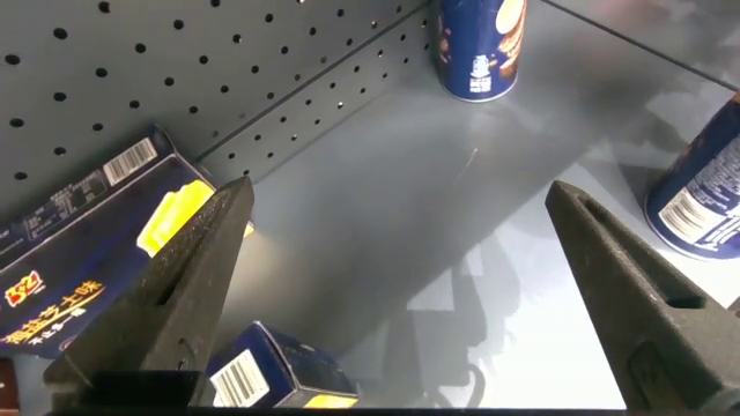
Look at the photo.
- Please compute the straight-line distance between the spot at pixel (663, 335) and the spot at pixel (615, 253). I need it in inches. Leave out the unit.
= 0.8
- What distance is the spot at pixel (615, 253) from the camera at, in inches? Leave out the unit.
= 3.5
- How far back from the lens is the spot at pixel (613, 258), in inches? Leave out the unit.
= 3.5
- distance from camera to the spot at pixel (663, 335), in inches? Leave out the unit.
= 2.9
